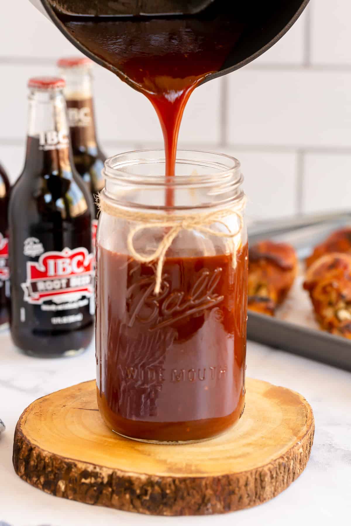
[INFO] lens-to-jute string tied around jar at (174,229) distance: 657 millimetres
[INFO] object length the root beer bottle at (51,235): 221 millimetres
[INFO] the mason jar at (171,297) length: 185 millimetres
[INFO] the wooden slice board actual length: 186 millimetres
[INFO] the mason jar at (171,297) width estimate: 94 millimetres
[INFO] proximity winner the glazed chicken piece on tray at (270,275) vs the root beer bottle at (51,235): The root beer bottle
